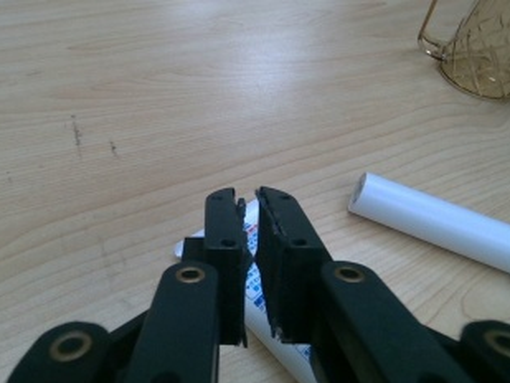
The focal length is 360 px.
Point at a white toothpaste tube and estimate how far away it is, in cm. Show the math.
Location: (482, 238)
Edges: (452, 250), (468, 210)
Apparent size = √((468 − 452)² + (250 − 210)²) = 43 px
Physical size ≈ 2.4 cm
Depth = focal length × physical size / apparent size = 360 × 2.4 / 43 = 20.1 cm
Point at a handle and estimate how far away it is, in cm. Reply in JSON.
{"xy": [431, 45], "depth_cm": 32.7}
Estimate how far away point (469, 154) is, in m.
0.26
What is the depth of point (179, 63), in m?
0.29
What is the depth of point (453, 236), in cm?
19.3
